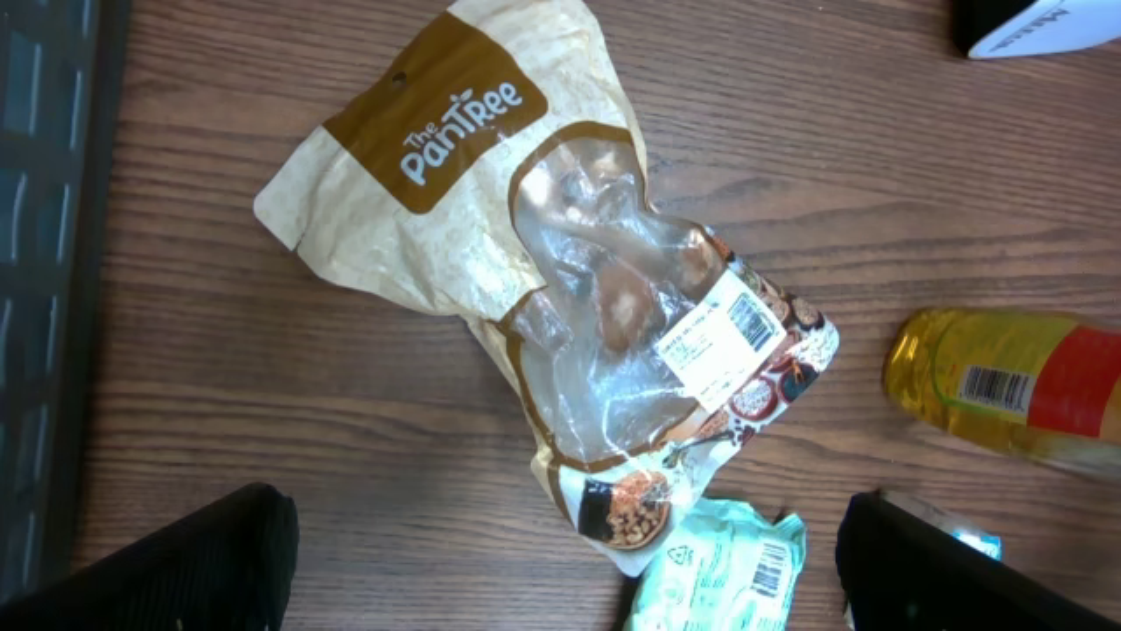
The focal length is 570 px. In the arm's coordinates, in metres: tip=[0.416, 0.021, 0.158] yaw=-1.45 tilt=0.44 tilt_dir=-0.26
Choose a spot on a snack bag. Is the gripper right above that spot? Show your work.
Snack bag: at (458, 202)
Spot straight below the gripper: (496, 372)
Offset right in the picture: about -0.017 m
Offset up in the picture: about 0.068 m
Picture right, in the arm's axes = (cos(yaw), sin(yaw)) = (cos(-1.45), sin(-1.45)) = (0.121, -0.993)
Picture up, in the arm's axes = (-sin(yaw), cos(yaw)) = (0.993, 0.121)
Move = offset right * picture right + offset up * picture up = -0.017 * (0.121, -0.993) + 0.068 * (0.993, 0.121) = (0.065, 0.025) m
Target = tip + move = (0.416, 0.021) + (0.065, 0.025) = (0.481, 0.046) m
Length of the move = sqrt(0.065^2 + 0.025^2) = 0.070 m
Lined up (within 0.02 m)? 0.070 >= 0.02, so no
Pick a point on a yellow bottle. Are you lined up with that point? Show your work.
Yellow bottle: at (1006, 375)
Spot straight below the gripper: (496, 372)
Offset right in the picture: about 0.201 m
Offset up in the picture: about 0.006 m
Picture right, in the arm's axes = (cos(yaw), sin(yaw)) = (cos(-1.45), sin(-1.45)) = (0.121, -0.993)
Picture up, in the arm's axes = (-sin(yaw), cos(yaw)) = (0.993, 0.121)
Move = offset right * picture right + offset up * picture up = 0.201 * (0.121, -0.993) + 0.006 * (0.993, 0.121) = (0.030, -0.199) m
Target = tip + move = (0.416, 0.021) + (0.030, -0.199) = (0.446, -0.178) m
Length of the move = sqrt(0.030^2 + (-0.199)^2) = 0.201 m
Lined up (within 0.02 m)? 0.201 >= 0.02, so no
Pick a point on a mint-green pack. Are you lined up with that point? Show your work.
Mint-green pack: at (726, 567)
Spot straight below the gripper: (496, 372)
Offset right in the picture: about 0.103 m
Offset up in the picture: about -0.088 m
Picture right, in the arm's axes = (cos(yaw), sin(yaw)) = (cos(-1.45), sin(-1.45)) = (0.121, -0.993)
Picture up, in the arm's axes = (-sin(yaw), cos(yaw)) = (0.993, 0.121)
Move = offset right * picture right + offset up * picture up = 0.103 * (0.121, -0.993) + (-0.088) * (0.993, 0.121) = (-0.075, -0.113) m
Target = tip + move = (0.416, 0.021) + (-0.075, -0.113) = (0.341, -0.092) m
Length of the move = sqrt((-0.075)^2 + (-0.113)^2) = 0.136 m
Lined up (within 0.02 m)? 0.136 >= 0.02, so no
